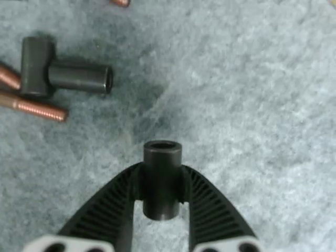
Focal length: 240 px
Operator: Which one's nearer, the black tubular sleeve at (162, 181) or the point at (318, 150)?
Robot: The black tubular sleeve at (162, 181), I think.
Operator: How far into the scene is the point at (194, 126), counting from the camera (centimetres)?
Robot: About 15.5 centimetres.
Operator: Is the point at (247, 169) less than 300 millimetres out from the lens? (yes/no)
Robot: Yes
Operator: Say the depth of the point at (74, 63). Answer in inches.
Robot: It's 5.6 inches away.
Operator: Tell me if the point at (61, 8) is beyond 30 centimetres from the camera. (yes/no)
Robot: No
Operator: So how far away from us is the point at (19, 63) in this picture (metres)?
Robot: Estimated at 0.151 metres.
